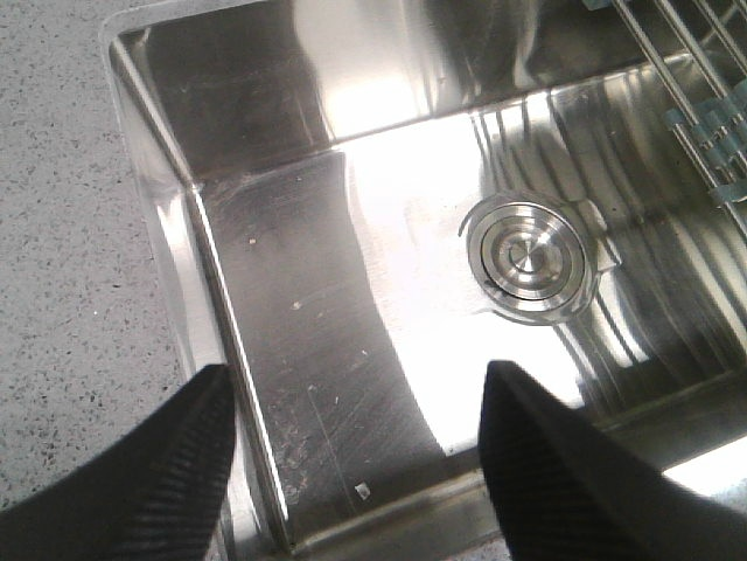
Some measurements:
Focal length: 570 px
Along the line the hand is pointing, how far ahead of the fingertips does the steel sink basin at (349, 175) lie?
425 millimeters
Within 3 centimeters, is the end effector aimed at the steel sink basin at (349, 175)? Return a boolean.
false
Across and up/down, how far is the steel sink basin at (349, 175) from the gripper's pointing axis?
1 millimeter to the left, 58 millimeters down
